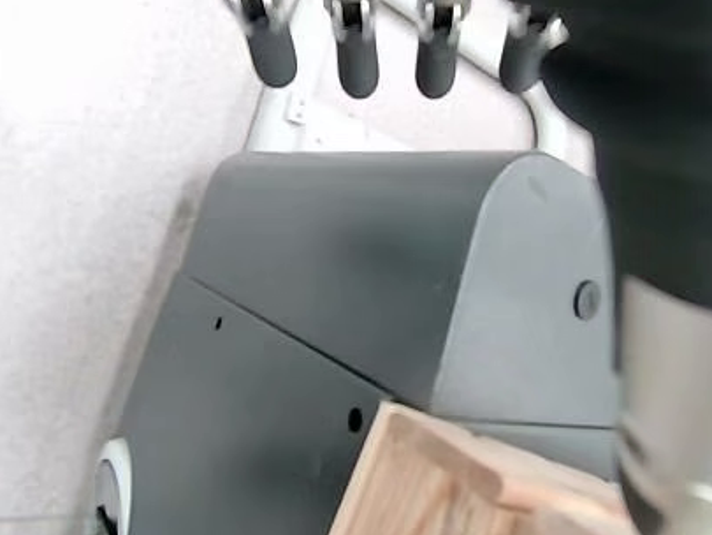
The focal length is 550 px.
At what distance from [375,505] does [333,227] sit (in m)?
0.159

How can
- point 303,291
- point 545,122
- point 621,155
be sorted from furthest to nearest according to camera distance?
1. point 545,122
2. point 303,291
3. point 621,155

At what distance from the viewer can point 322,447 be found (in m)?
0.273

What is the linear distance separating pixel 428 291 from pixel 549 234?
68mm

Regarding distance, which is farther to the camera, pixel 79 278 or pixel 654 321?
pixel 79 278

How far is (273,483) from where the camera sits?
299 millimetres

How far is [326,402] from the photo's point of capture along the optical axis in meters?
0.280

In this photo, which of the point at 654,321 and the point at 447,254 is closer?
the point at 654,321

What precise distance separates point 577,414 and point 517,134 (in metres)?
0.644

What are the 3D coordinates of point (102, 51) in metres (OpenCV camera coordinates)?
(-0.225, -0.194, 0.522)

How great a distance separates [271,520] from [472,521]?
0.500 ft

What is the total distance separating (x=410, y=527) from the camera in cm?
19.0

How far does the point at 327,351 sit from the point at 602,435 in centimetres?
15.7

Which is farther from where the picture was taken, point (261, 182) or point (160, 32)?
point (160, 32)

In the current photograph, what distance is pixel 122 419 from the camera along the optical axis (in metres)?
0.503

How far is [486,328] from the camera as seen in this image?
0.779ft

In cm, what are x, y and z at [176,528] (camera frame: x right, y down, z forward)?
(-11.2, 16.6, 37.3)

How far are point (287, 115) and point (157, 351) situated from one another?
25.7cm

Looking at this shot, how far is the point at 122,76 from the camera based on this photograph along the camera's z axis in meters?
0.532

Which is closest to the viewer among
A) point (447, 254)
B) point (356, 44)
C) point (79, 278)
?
point (356, 44)

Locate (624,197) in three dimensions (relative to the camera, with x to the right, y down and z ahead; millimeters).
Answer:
(30, -8, 59)

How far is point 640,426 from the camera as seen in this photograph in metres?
0.075

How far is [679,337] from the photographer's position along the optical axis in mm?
63
